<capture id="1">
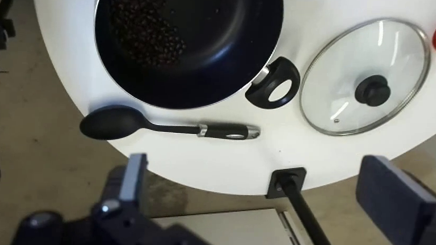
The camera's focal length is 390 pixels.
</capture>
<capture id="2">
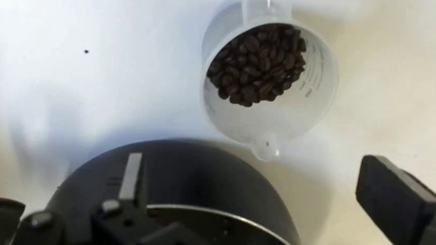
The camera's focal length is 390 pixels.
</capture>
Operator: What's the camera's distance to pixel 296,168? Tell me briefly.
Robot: The camera is 39 centimetres from pixel 296,168.
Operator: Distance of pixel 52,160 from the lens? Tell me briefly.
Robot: Somewhere near 35 centimetres.
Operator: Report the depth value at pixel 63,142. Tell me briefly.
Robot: It's roughly 34 centimetres from the lens.
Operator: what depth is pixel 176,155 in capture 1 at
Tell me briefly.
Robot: Pixel 176,155 in capture 1 sits about 79 centimetres away.
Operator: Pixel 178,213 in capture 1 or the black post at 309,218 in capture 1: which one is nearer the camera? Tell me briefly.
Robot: The black post at 309,218 in capture 1, I think.
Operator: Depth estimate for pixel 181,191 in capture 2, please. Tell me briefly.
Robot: Roughly 27 centimetres.
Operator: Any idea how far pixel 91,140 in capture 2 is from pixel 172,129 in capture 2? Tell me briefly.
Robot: I get 8 centimetres.
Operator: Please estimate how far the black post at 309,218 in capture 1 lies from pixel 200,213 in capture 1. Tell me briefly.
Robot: Looks like 133 centimetres.
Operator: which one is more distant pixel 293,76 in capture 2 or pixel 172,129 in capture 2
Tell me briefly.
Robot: pixel 172,129 in capture 2
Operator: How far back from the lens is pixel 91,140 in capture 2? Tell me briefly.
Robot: Somewhere near 34 centimetres.
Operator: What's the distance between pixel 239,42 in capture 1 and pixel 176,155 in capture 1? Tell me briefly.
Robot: That's roughly 28 centimetres.
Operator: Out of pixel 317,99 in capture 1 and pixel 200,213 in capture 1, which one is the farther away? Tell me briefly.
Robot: Pixel 200,213 in capture 1 is further away.
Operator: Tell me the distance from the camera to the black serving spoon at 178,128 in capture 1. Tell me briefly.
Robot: That's 73 centimetres.
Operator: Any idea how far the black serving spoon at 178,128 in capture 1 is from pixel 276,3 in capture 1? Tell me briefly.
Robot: They're about 29 centimetres apart.
